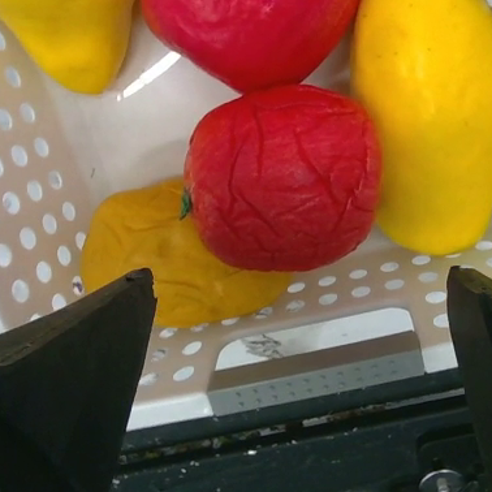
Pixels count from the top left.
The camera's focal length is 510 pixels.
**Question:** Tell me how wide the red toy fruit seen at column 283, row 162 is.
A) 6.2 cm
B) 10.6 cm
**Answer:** A) 6.2 cm

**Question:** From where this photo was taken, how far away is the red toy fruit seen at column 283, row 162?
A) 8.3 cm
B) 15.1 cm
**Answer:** B) 15.1 cm

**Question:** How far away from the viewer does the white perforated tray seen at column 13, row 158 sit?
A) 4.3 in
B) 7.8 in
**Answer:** B) 7.8 in

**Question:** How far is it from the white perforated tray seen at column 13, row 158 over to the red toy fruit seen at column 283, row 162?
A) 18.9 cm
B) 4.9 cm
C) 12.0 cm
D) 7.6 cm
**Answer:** C) 12.0 cm

